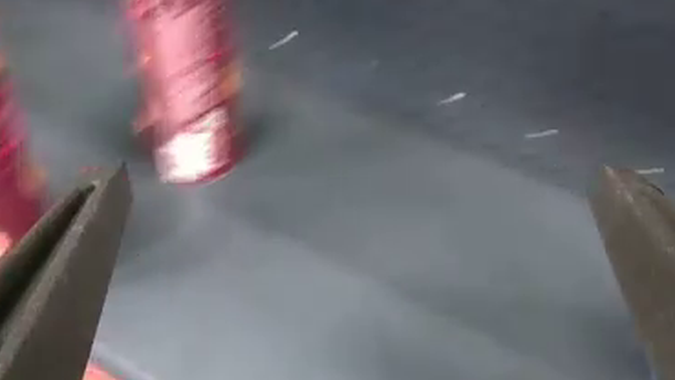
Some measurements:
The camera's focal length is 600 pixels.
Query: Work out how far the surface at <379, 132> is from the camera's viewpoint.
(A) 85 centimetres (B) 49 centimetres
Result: (B)
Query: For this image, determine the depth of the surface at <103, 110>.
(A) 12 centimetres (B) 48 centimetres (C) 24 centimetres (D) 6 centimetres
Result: (B)
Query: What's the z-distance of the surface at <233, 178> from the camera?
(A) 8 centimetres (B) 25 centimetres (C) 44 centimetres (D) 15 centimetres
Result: (C)
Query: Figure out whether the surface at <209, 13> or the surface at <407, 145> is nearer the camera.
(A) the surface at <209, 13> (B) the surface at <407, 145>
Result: (A)
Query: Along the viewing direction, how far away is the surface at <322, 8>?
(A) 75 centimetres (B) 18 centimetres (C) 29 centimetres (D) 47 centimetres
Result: (D)
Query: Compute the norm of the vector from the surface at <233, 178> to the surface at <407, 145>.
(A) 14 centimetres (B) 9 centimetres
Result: (A)
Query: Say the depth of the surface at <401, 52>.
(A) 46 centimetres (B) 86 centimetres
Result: (A)
